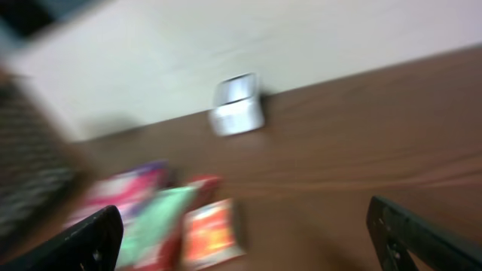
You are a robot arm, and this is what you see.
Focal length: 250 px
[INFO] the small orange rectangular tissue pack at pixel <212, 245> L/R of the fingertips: left
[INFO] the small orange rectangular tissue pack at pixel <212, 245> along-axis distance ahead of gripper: 4.9 inches
